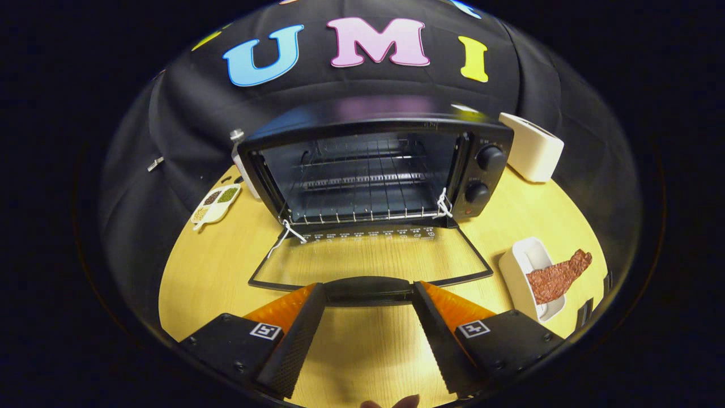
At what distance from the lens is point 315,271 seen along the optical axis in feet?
0.84

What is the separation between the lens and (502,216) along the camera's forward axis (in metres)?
0.29

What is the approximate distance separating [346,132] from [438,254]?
0.22 meters

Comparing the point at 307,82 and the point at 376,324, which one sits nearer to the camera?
the point at 376,324

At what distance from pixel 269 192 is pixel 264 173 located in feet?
0.12

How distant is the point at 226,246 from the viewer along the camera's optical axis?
0.30m

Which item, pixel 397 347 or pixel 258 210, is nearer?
pixel 397 347

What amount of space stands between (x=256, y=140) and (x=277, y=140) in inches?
1.18

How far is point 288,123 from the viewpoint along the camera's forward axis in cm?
18.7

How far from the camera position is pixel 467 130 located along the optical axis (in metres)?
0.16

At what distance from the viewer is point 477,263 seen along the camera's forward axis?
0.23 meters

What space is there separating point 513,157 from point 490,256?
36.7 cm

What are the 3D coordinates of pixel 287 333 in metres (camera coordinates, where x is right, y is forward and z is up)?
(-0.041, 0.068, -0.072)

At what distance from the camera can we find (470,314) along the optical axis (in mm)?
81

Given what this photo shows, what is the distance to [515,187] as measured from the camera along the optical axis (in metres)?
0.35

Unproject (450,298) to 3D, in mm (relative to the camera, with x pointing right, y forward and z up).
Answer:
(57, 105, -69)

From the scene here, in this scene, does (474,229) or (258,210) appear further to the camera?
(258,210)

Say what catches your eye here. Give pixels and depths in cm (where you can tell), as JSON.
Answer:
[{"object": "white box-shaped appliance", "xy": [532, 147]}, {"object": "black toaster oven", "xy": [481, 170], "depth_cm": 19.6}, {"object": "white bottle", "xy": [246, 176]}, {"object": "white dish", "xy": [519, 263], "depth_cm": 17.5}]
